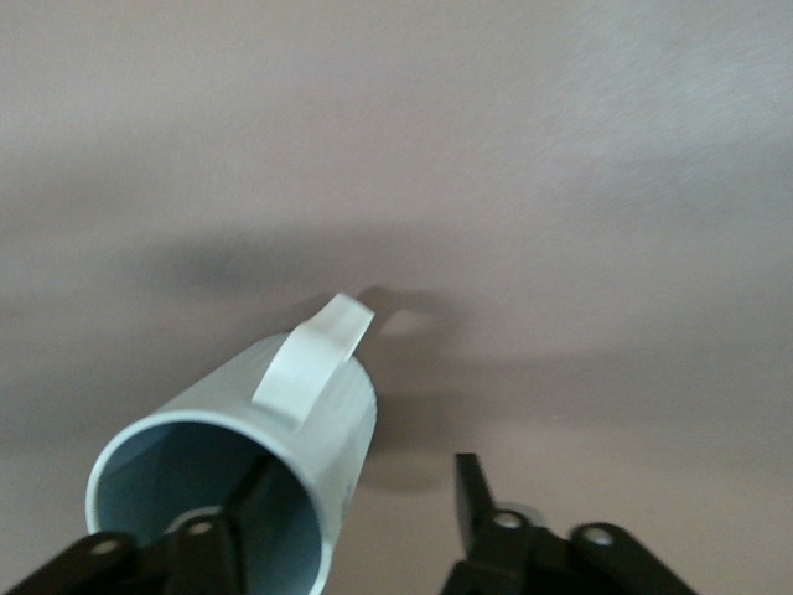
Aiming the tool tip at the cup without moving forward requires 0.9 in left and 1.2 in up.
